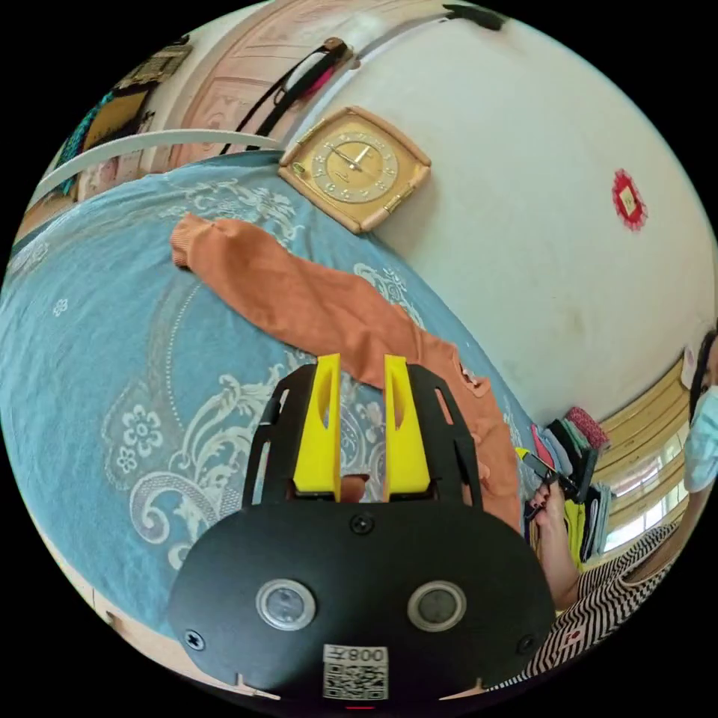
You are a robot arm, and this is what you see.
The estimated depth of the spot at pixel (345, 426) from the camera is 13.0 in.
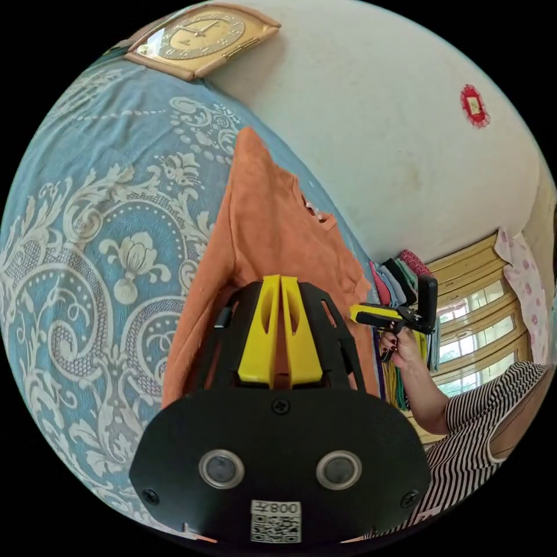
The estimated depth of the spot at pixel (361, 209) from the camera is 42.8 in.
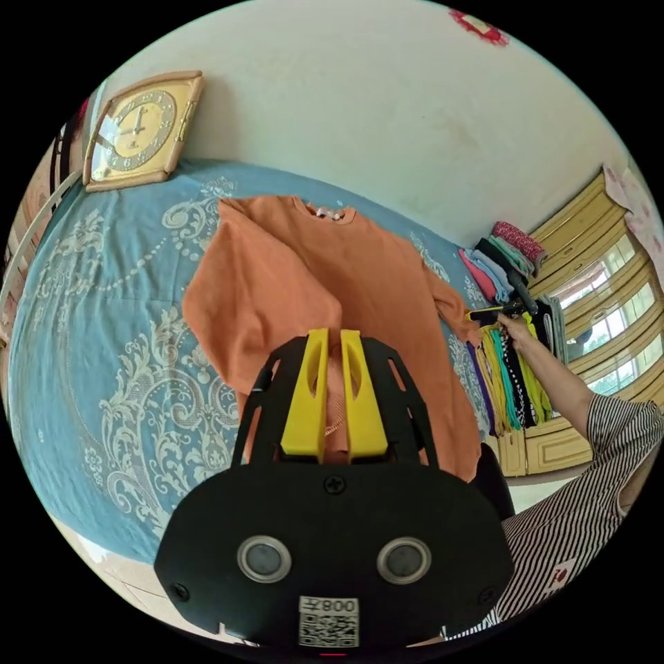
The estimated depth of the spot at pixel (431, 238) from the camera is 45.1 in.
